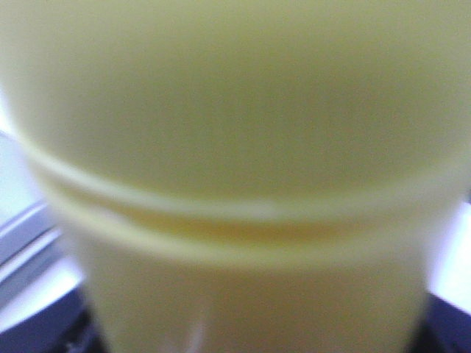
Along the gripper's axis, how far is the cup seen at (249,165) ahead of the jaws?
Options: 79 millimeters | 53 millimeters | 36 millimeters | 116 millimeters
36 millimeters
